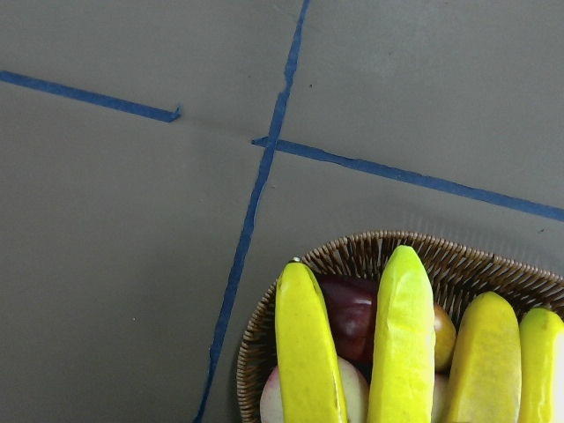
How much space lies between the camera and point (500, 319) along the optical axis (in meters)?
0.288

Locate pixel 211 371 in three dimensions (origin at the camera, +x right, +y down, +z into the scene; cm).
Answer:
(-6.3, 14.1, 35.5)

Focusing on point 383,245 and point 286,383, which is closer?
point 286,383

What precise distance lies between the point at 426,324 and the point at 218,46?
11.09 inches

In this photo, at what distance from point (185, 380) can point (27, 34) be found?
34.0 cm

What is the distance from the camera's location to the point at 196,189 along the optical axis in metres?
0.358

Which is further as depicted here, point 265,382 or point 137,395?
point 137,395

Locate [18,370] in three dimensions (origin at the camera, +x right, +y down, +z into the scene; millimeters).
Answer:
(-237, 144, 364)

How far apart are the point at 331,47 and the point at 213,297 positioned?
24.1cm

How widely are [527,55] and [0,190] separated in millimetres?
478

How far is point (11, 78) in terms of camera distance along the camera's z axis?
367mm

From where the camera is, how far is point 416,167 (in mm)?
350

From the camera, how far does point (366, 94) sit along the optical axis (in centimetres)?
35.3

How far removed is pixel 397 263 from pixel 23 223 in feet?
1.062

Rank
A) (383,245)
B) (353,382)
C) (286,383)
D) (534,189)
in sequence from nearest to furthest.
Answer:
(286,383) → (353,382) → (383,245) → (534,189)

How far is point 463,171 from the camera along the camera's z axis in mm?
348

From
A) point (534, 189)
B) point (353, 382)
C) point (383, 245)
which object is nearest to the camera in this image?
point (353, 382)

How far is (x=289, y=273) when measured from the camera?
279 mm

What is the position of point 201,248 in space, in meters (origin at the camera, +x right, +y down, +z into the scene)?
(-0.072, 0.034, 0.358)

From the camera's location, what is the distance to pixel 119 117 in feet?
1.188

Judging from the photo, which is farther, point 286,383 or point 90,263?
point 90,263

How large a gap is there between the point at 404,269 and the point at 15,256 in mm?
334

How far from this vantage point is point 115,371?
1.180 ft
